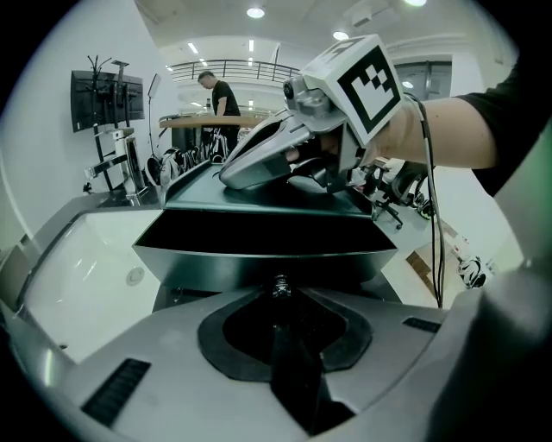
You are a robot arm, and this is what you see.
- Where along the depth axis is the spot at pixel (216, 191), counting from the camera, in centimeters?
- 13.9 cm
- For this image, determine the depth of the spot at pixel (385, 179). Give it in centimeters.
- 131.1 cm
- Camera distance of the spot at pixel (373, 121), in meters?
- 0.072 m
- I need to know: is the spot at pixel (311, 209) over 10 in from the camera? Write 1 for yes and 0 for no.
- 0
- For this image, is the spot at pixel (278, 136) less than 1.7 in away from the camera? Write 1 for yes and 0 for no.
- 0
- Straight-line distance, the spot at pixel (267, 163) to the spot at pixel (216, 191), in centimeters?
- 6.8 cm
